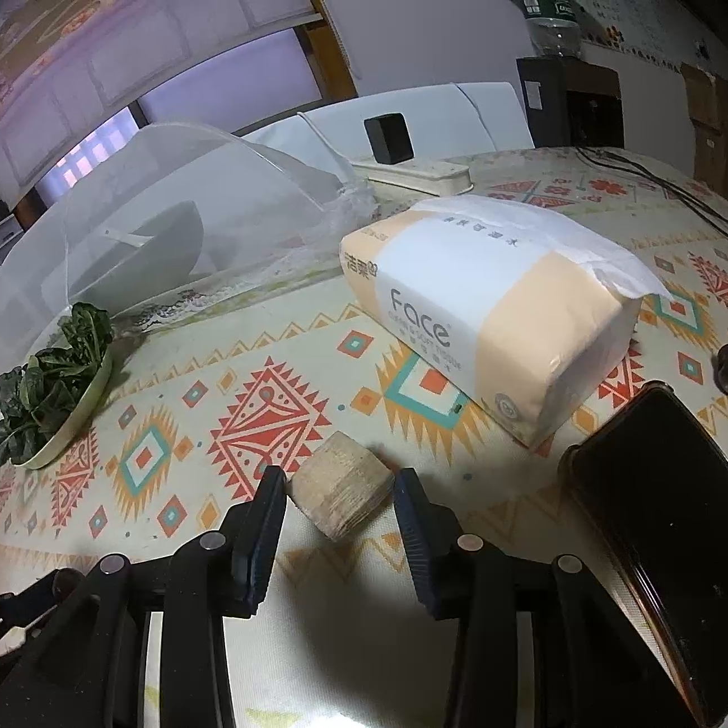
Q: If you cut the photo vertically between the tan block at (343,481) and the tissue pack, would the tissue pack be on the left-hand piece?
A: no
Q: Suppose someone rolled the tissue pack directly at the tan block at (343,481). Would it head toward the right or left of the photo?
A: left
